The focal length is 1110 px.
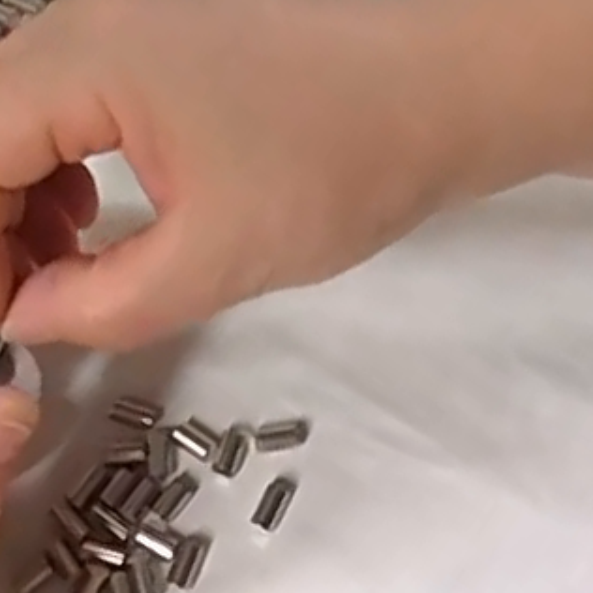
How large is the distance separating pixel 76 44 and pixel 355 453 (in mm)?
126

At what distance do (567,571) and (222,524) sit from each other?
81mm

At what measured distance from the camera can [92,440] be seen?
0.271m

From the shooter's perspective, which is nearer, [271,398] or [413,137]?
[413,137]

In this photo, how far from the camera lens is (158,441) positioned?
271 millimetres

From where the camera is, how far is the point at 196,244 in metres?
0.204

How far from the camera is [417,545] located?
26.2 cm

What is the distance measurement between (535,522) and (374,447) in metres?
0.041

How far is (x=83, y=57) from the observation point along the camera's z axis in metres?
0.192

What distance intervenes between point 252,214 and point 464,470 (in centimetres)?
9.7

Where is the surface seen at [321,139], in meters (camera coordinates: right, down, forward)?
(0.005, -0.029, 0.203)

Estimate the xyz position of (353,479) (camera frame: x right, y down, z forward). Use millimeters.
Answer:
(14, 44, 269)

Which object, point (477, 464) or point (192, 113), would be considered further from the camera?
point (477, 464)

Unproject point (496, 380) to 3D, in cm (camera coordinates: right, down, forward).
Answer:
(4.9, 2.0, 27.4)

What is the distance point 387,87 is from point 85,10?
0.185ft

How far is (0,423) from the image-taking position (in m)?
0.207

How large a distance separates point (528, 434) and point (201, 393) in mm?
80

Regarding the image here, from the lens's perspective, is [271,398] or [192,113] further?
[271,398]

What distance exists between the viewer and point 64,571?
0.262m

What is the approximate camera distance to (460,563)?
261 millimetres

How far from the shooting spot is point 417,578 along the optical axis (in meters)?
0.260
